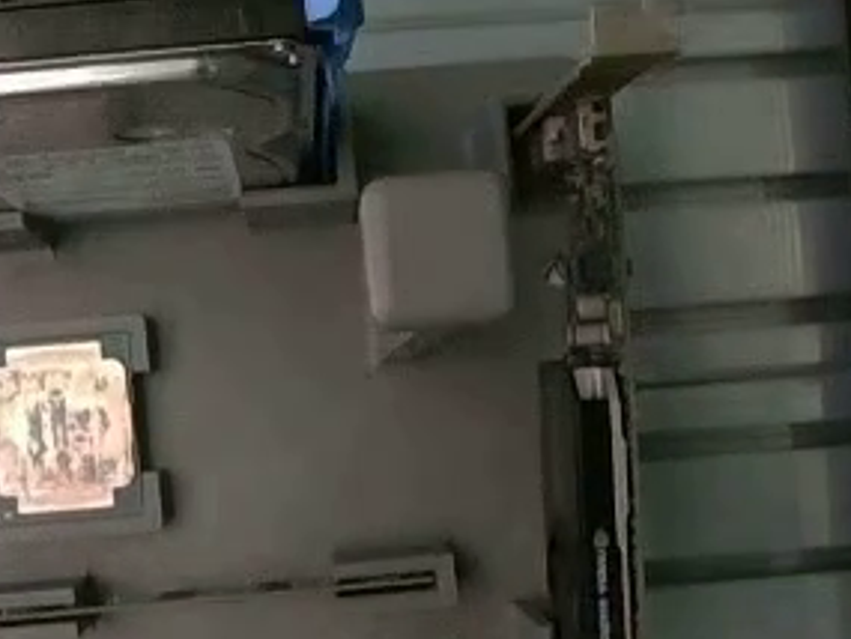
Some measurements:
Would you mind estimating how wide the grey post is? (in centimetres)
Around 2.8 cm
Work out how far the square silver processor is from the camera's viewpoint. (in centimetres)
Around 34.9 cm
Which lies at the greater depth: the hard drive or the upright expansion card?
The upright expansion card
